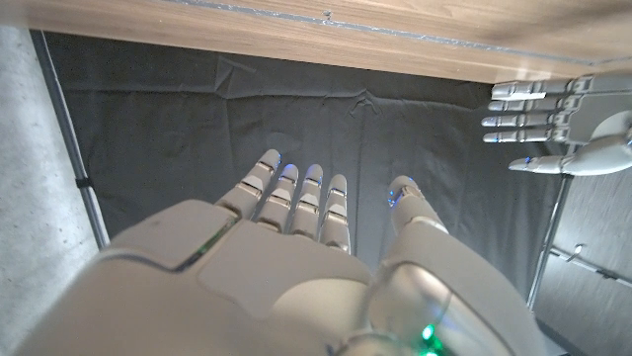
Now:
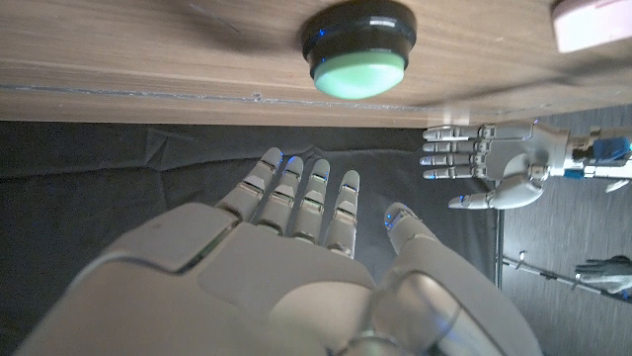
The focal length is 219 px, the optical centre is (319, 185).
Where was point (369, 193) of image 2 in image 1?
[416, 147]
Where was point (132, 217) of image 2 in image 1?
[203, 137]
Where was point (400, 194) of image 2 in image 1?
[449, 154]
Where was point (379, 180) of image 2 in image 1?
[429, 135]
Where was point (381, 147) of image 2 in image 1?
[437, 100]
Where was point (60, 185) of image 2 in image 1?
[151, 102]
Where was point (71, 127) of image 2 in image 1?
[159, 50]
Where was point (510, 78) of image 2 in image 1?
out of view
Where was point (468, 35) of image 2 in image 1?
out of view
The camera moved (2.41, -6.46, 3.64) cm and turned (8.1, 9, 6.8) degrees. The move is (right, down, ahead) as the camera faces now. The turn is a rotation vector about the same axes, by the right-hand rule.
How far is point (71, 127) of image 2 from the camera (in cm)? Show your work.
Match in image 1: (159, 50)
Lens distortion: small, but non-square pixels can throw off triangulation
Estimated depth ≈ 47.3 cm
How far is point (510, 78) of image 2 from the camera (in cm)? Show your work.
Match in image 1: out of view, so can't triangulate
Estimated depth ≈ 30.4 cm
